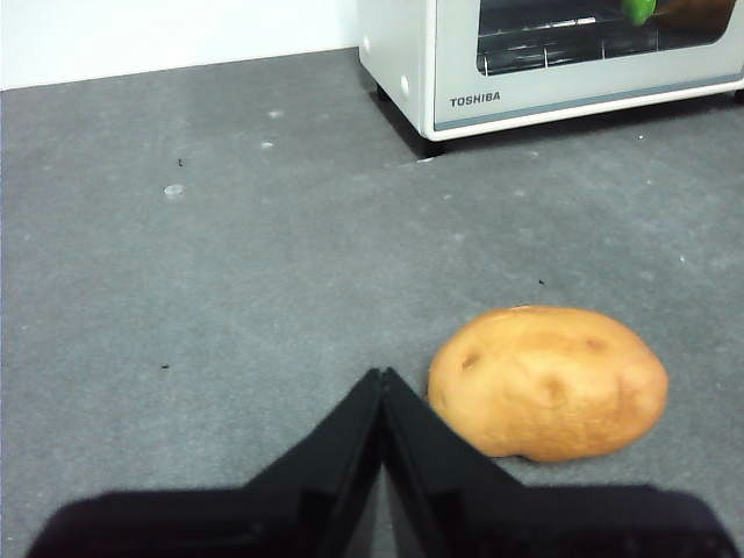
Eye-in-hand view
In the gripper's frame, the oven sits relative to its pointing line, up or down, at 3 inches up.
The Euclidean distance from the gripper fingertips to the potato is 4 inches.
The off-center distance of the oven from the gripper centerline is 5 inches to the right.
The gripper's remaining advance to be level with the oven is 13 inches.
